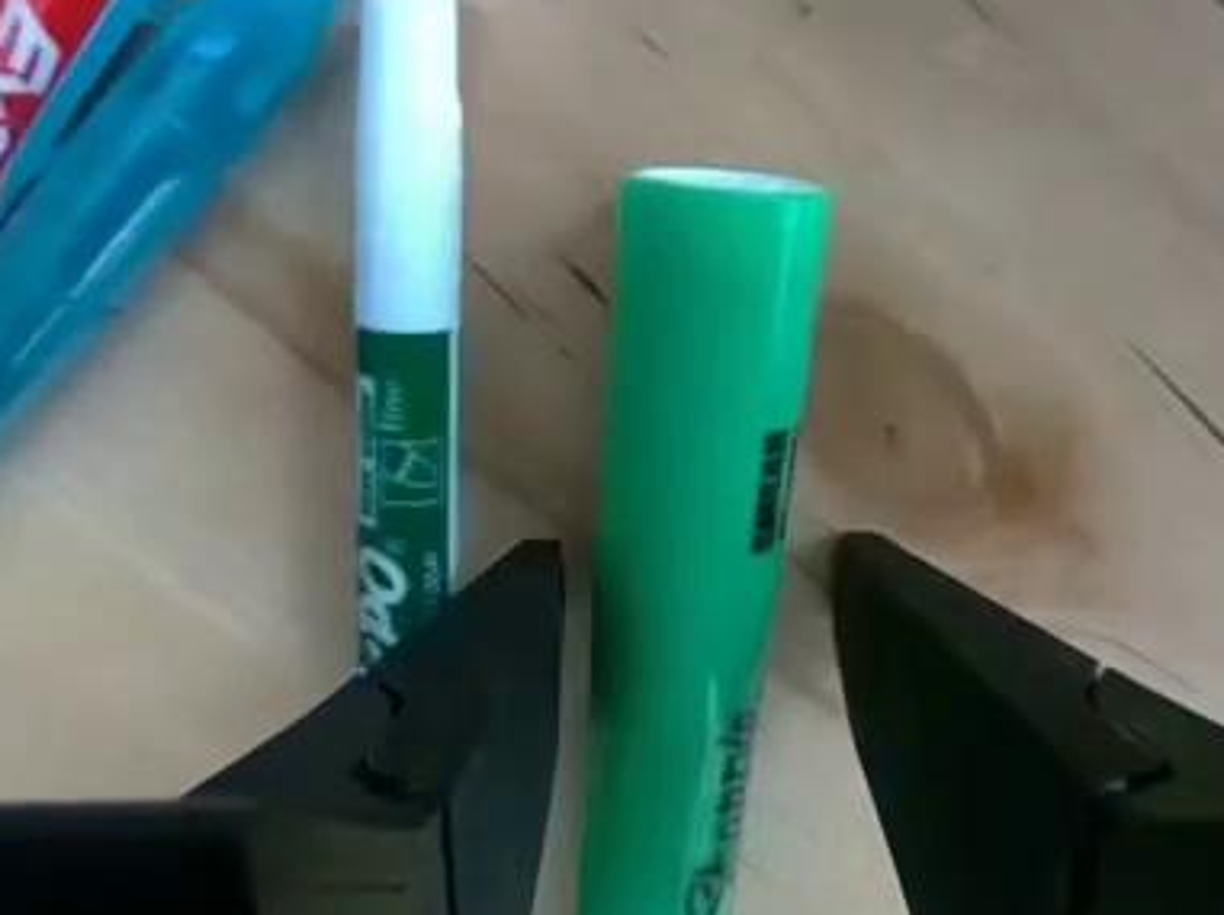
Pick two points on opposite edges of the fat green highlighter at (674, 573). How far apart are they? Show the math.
True size ≈ 1.7 cm
Endpoints: (596, 568), (779, 580)
Apparent size = √((779 − 596)² + (580 − 568)²) = 183 px
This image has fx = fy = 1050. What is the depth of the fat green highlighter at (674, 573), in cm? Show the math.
Distance = focal length × true size ÷ apparent size = 1050 × 1.7 ÷ 183 = 9.8 cm
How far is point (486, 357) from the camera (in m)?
0.101
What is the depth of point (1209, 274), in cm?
9.1
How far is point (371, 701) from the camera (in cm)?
7.1
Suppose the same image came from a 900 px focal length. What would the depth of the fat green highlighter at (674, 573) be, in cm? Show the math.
Distance = focal length × true size ÷ apparent size = 900 × 1.7 ÷ 183 = 8.4 cm
